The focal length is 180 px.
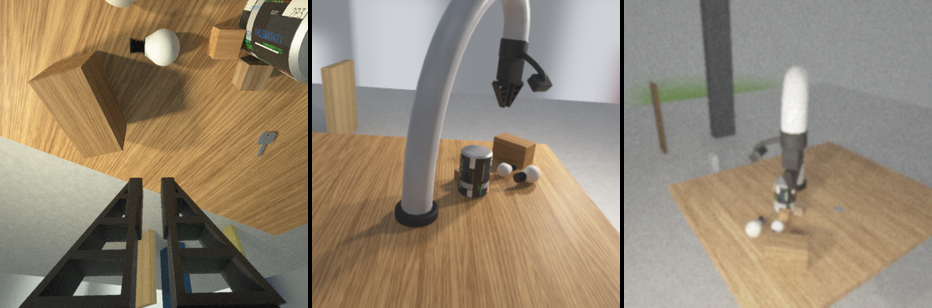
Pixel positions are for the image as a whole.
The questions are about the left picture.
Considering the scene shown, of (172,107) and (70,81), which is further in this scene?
(172,107)

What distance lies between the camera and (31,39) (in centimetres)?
21.2

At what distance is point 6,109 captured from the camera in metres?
0.272

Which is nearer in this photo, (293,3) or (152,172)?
(293,3)

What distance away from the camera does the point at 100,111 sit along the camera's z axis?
0.202 metres

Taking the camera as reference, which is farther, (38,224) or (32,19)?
(38,224)

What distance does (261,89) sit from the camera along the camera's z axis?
0.754ft

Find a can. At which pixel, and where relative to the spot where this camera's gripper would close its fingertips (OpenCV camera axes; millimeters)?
[278, 34], offset (102, -118, 27)

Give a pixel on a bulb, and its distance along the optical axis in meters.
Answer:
[158,46], 0.190 meters

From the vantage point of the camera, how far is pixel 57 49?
220 millimetres

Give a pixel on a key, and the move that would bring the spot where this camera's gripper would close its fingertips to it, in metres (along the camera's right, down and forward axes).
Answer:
[265, 140], offset (0.206, -0.046, 0.207)

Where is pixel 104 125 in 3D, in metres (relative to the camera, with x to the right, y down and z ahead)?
(-0.060, -0.035, 0.215)

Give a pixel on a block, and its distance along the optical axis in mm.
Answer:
(225, 42), 195 mm

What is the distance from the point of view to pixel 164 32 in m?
0.188

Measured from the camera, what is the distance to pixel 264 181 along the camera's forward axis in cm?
40.9

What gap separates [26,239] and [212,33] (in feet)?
9.553

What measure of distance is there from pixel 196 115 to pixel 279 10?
158 mm

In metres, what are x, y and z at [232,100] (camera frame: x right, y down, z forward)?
(0.122, -0.082, 0.272)

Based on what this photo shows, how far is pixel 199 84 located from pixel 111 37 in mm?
132

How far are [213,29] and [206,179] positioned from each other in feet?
0.937

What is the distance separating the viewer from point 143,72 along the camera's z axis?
24.1cm
